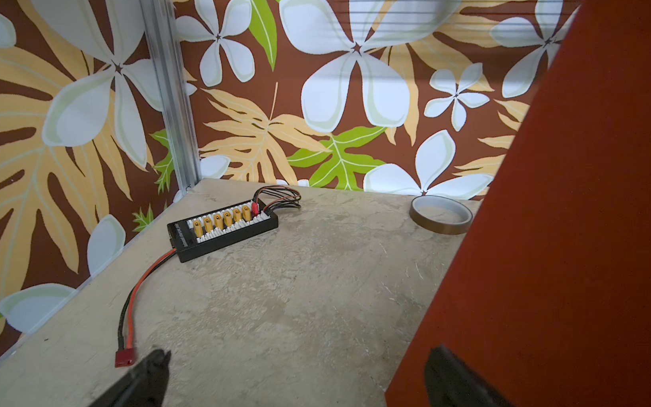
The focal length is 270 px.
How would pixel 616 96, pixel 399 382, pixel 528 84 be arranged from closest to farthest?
pixel 616 96, pixel 399 382, pixel 528 84

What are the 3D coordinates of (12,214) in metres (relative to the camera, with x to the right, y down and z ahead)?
(-0.315, 0.010, 0.241)

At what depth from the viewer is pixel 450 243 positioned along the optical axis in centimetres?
38.1

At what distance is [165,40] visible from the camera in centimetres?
42.2

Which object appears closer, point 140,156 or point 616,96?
point 616,96

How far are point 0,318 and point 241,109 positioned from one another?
0.409 m

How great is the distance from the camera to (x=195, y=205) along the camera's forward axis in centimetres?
42.4

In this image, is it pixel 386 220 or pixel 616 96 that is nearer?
pixel 616 96

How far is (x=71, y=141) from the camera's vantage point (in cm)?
29.9

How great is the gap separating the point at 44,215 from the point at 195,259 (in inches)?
6.60

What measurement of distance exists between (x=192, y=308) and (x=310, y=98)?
0.366m

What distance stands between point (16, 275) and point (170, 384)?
8.42 inches

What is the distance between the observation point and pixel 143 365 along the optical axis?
3.01 inches

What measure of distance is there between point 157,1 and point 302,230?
0.402 metres

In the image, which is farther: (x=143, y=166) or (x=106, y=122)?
(x=143, y=166)

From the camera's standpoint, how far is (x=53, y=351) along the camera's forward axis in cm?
20.7

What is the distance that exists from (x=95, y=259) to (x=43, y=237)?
79 millimetres

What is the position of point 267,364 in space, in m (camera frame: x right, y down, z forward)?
(-0.049, 0.127, 0.217)

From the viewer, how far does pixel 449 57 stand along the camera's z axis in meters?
0.437

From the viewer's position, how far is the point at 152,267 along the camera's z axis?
0.283 m

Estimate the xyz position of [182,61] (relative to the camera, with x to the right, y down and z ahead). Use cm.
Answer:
(-25.3, -23.4, 45.8)

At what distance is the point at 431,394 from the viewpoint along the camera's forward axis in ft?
0.315

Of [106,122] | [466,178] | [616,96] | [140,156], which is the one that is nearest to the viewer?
[616,96]
